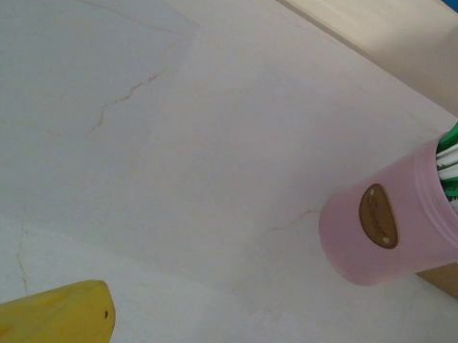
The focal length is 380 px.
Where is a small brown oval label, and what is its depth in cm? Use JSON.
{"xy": [378, 224], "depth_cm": 33.0}
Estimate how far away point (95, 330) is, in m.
0.087
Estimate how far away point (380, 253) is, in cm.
33.9
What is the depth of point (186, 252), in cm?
31.8
